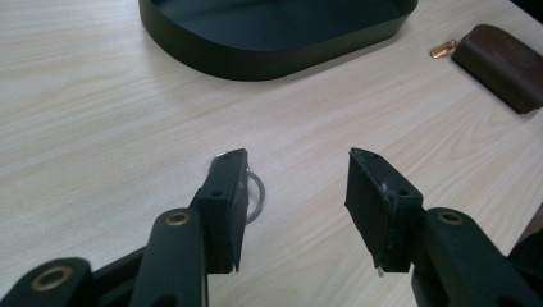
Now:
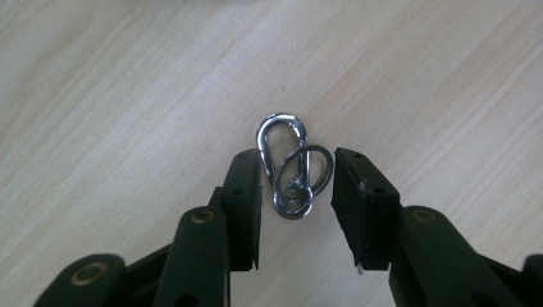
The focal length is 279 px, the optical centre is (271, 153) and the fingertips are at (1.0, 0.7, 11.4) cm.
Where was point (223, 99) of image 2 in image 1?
[185, 141]
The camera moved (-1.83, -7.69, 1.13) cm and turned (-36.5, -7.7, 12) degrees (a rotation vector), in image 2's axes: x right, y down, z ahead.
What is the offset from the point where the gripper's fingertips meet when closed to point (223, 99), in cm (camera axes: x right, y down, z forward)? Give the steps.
Match in image 1: (185, 141)
Lens distortion: small
With the camera's turn undone = (185, 141) rotated by (36.5, 7.7, -12) degrees = (187, -45)
Parallax in y = -45 − 99 = -144 px
Pixels from centre = -45 − 153 = -198 px
Depth = (focal length × move down − pixels from centre × move ahead) ÷ parallax = (279 × (-7.69) − (-198) × 1.13) ÷ (-144) = (-2145.51 − (-223.74)) ÷ (-144) = -1921.77 ÷ (-144) = 13.3 cm
Right of the camera = (x − centre x) × depth ÷ focal length = (223 − 271) × 13.3 ÷ 279 = -2.3 cm
Down from the camera = (y − centre y) × depth ÷ focal length = (99 − 153) × 13.3 ÷ 279 = -2.6 cm
Offset = (right, down, depth) − fingertips = (-2.3, -2.6, 13.3) − (1.0, 0.7, 11.4) = (-3.3, -3.3, 1.9) cm
Is that point where the fingertips would close? no
